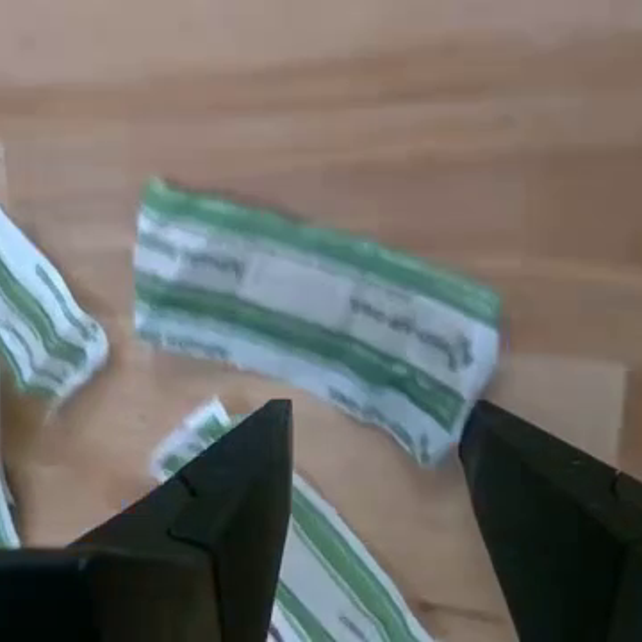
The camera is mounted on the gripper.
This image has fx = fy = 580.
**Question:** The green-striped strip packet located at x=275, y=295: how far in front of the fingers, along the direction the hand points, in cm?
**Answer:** ~1.3 cm

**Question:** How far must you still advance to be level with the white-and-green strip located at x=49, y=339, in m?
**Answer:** ~0.033 m

